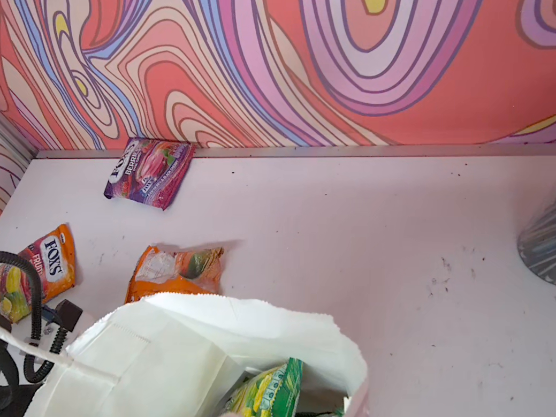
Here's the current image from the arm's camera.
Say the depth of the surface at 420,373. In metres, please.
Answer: 0.403 meters
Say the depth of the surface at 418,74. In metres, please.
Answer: 0.510 meters
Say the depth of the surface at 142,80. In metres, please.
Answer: 0.585 meters
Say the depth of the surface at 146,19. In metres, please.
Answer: 0.506 meters
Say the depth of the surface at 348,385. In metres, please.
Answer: 0.216 meters
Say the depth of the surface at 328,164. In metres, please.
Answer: 0.580 meters
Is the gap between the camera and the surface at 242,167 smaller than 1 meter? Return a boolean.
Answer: true
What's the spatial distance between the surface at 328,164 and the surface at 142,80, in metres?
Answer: 0.328 meters
